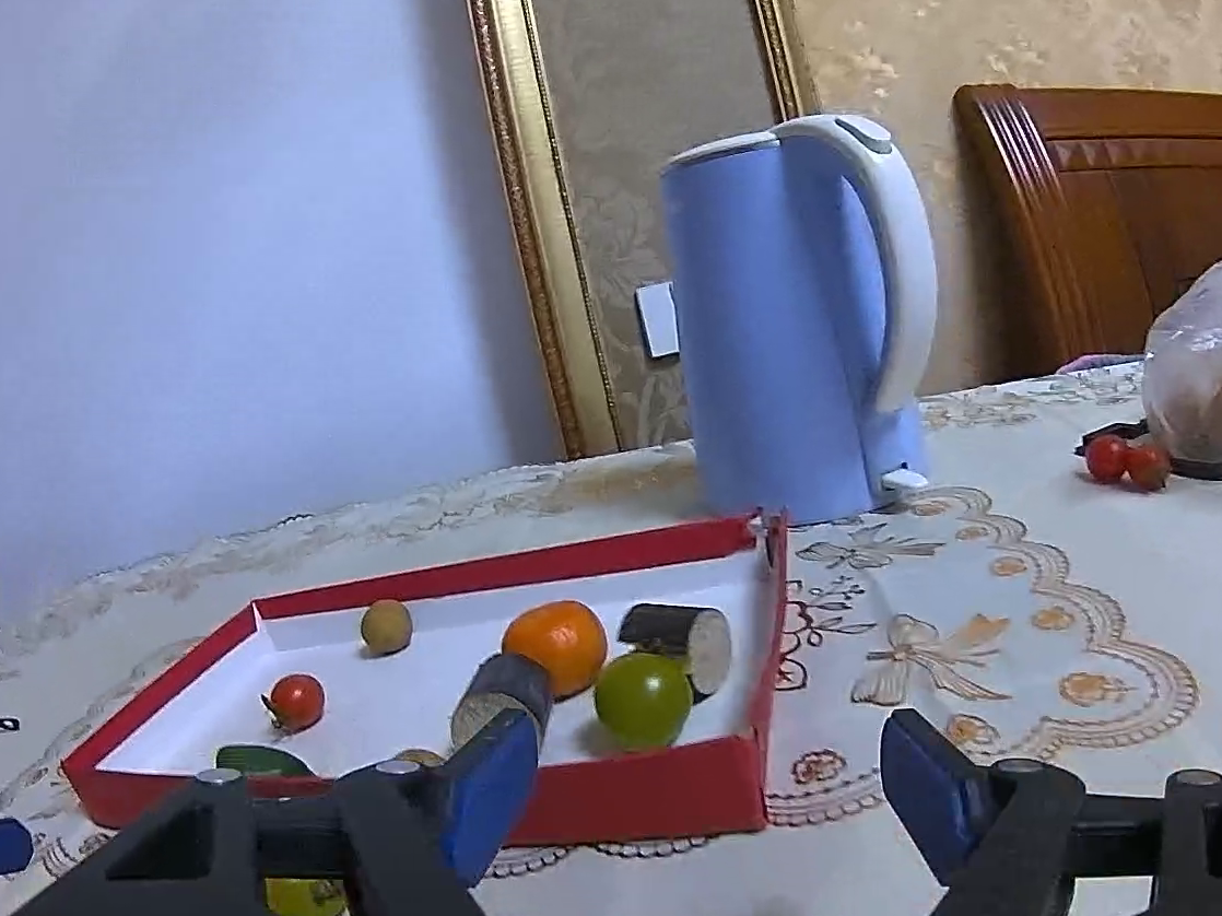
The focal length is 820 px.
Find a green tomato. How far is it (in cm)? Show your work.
Position in the image: (643, 691)
Endpoints: (595, 700), (692, 700)
Span in pixels = 692 - 595 = 97 px
Actual span: about 3.4 cm
Depth = focal length * actual span / span in pixels = 820 * 3.4 / 97 = 28.7 cm
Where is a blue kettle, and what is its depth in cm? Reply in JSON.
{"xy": [801, 237], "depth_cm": 43.8}
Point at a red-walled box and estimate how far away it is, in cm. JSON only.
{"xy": [388, 706], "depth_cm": 35.5}
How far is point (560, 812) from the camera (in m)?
0.235
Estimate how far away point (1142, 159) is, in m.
1.028
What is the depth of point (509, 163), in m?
0.897
